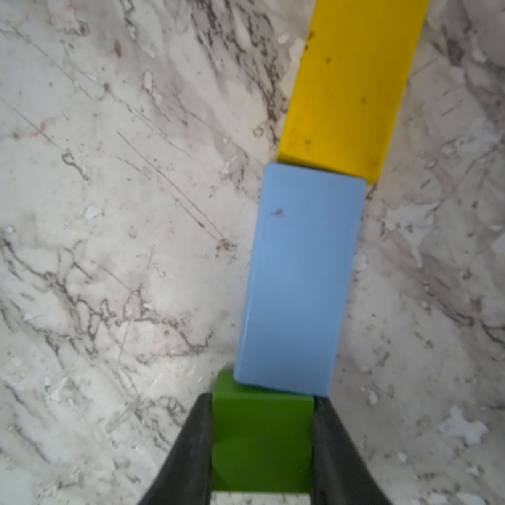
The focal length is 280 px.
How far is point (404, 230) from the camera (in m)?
0.095
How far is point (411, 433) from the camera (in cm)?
10.0
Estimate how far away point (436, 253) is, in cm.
9.6
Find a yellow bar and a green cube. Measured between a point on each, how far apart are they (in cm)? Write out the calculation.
Yellow bar: pixel (351, 86), depth ≈ 7.8 cm
Green cube: pixel (262, 442), depth ≈ 8.4 cm
Gap in the image plane ≈ 9.8 cm
Depth gap = 8.4 - 7.8 = 0.6 cm
Total distance = sqrt(gap in the image plane^2 + depth gap^2) = sqrt(9.8^2 + 0.6^2) = 9.8 cm
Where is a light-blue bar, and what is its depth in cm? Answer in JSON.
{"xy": [301, 280], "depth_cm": 8.2}
